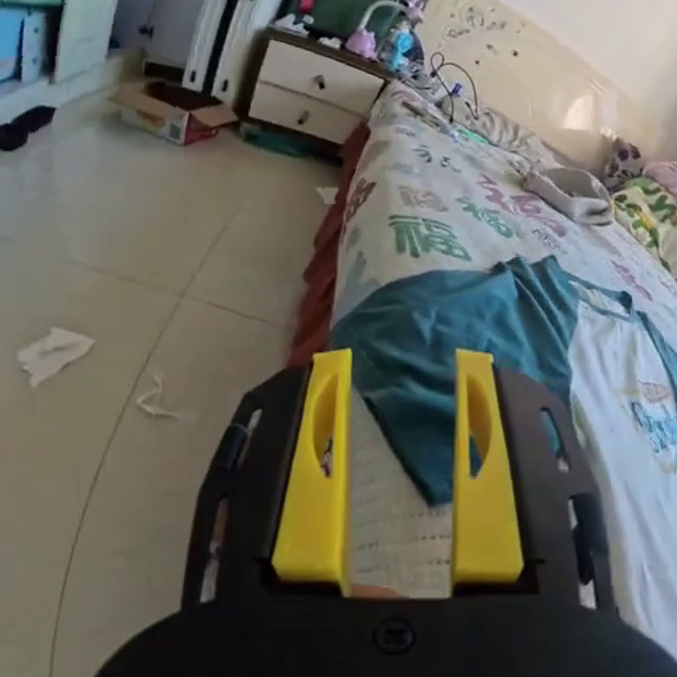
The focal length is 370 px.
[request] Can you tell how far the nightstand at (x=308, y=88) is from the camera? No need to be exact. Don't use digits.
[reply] one hundred thirty centimetres
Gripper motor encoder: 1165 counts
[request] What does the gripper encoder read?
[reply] The gripper motor encoder reads 1165 counts.
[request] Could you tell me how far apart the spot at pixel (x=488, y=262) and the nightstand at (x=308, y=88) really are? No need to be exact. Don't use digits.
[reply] one hundred thirty-one centimetres
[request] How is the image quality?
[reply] Slightly blurry, soft indoor daylight
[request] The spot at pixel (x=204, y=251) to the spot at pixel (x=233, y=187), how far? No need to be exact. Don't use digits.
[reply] thirty-seven centimetres
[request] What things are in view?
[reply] Bed, shirt, nightstand, cardboard box, tissues, gripper
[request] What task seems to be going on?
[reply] Tidying or folding clothes
